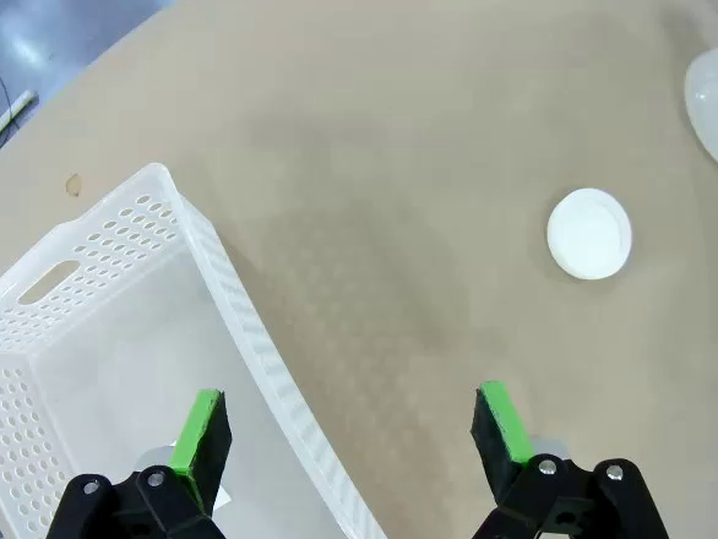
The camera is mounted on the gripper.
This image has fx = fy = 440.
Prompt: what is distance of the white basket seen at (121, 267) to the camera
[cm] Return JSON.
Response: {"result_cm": 24.3}

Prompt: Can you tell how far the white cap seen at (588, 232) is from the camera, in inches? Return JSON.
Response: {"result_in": 9.3}

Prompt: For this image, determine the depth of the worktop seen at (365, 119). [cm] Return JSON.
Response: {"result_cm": 26.5}

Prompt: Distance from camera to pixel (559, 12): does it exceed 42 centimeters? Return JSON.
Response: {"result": false}

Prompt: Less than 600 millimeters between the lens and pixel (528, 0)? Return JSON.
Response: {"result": true}

